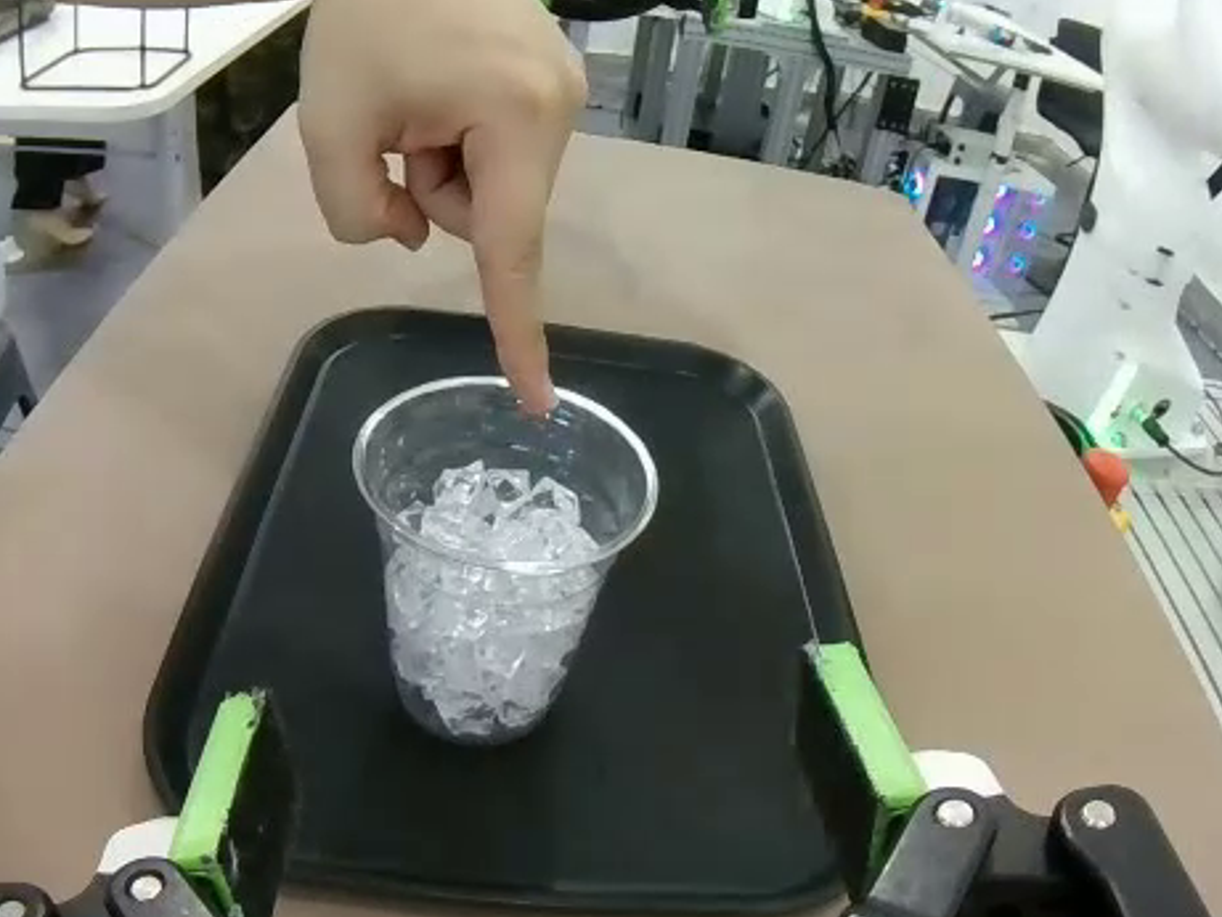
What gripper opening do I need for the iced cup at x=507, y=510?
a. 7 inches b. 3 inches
b
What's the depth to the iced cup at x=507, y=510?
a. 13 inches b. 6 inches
a
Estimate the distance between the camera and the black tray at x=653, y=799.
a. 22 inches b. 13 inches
b
